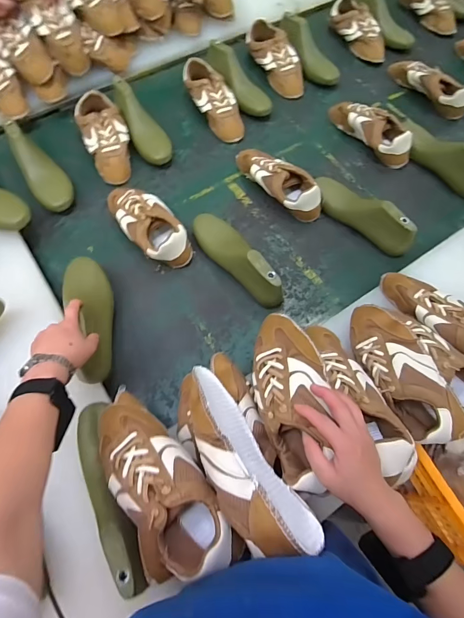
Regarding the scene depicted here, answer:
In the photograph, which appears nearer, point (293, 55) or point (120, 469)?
point (120, 469)

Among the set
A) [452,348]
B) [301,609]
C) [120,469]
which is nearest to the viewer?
[301,609]

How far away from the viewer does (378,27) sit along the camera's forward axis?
1.030 m

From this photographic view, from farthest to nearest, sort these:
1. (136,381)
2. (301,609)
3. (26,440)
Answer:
1. (136,381)
2. (26,440)
3. (301,609)

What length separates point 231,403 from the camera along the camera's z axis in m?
0.494

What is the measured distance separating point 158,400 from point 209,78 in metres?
0.795

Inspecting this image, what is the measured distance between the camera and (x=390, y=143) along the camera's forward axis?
2.757 feet

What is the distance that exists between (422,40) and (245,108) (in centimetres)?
72.6

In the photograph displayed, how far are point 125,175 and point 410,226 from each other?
0.638 metres

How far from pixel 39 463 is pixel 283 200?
25.34 inches

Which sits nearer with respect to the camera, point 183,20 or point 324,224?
point 324,224

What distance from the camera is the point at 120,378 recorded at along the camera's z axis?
0.653m

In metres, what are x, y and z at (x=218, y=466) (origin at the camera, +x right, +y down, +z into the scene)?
(-0.015, 0.180, 0.401)

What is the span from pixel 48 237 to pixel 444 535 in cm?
104.8

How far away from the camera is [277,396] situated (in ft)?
1.477

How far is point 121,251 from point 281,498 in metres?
0.573

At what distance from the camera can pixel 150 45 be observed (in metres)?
0.962

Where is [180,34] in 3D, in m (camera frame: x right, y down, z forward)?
(-0.146, -0.780, 1.000)

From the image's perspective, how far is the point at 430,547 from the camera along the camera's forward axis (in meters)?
0.366

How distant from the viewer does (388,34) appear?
103.6cm

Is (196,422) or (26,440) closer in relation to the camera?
(26,440)

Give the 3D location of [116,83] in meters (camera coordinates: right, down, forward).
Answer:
(-0.277, -0.543, 0.849)

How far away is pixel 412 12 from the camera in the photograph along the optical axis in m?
1.143
